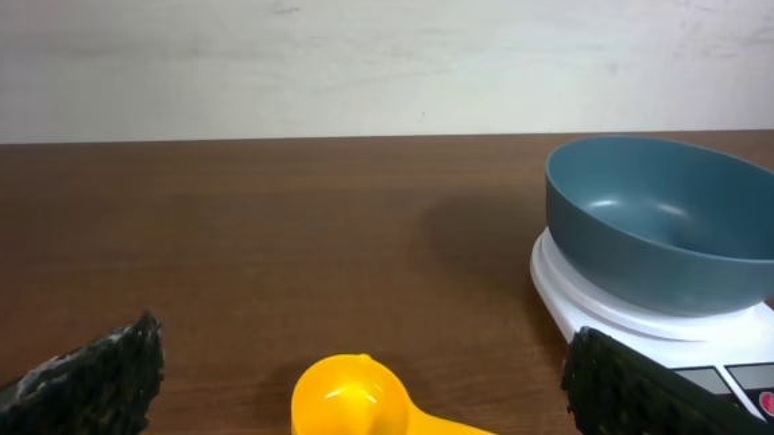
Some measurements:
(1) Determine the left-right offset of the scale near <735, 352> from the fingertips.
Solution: Around 235 mm to the right.
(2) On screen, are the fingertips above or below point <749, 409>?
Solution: The fingertips appear above point <749, 409> in the 2D image.
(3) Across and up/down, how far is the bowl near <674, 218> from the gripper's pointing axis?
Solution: It's 254 mm to the right and 107 mm down.
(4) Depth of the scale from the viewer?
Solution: 279 mm.
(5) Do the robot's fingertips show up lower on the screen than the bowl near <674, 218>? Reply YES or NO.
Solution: YES.
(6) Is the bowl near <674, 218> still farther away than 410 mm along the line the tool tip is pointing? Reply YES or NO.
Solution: NO
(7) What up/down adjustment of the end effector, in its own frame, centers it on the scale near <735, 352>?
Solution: Go 142 mm down.
